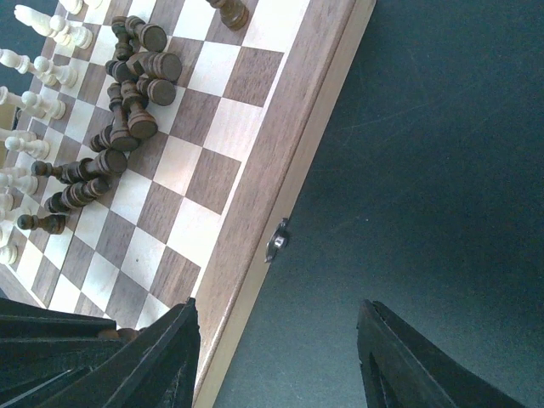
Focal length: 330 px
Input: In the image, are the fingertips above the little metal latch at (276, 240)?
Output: No.
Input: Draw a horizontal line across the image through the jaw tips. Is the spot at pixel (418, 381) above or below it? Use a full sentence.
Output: In the image, the spot at pixel (418, 381) is below the jaw tips.
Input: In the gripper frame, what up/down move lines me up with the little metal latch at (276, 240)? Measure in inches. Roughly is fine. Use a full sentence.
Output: In the gripper's own frame, the vertical correction needed to align with the little metal latch at (276, 240) is 1 in down.
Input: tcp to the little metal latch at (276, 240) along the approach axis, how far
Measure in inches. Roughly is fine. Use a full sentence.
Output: The approach-axis offset between the TCP and the little metal latch at (276, 240) is 3 in.
